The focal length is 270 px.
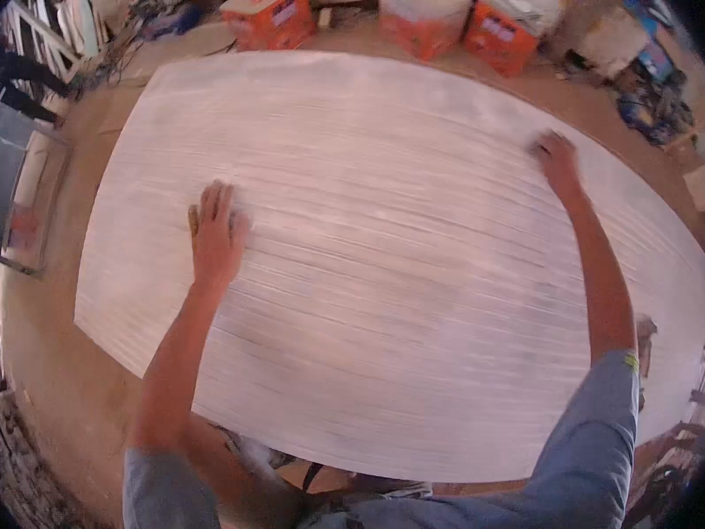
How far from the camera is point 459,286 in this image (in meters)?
0.371

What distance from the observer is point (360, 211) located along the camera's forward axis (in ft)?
1.284

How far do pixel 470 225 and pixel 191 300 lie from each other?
0.427m

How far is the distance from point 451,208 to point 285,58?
440mm

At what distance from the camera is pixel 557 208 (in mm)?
385

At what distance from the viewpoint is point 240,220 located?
39.3cm

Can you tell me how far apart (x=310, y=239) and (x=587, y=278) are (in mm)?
420

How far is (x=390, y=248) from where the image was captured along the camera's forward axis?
0.383m

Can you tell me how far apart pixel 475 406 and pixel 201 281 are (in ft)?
1.544

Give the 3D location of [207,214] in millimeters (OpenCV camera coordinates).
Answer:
(-226, -78, 376)

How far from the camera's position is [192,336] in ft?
0.991

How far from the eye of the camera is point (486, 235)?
0.379 m

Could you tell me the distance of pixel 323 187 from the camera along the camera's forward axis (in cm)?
39.5

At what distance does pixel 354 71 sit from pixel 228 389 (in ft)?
1.966

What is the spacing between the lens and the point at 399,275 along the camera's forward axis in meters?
0.379

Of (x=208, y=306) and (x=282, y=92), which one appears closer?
(x=208, y=306)

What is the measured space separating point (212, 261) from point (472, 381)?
0.438 meters

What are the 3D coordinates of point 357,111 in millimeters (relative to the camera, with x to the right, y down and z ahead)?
(11, -252, 396)

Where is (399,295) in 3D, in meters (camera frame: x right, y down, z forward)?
(0.066, 0.044, 0.377)
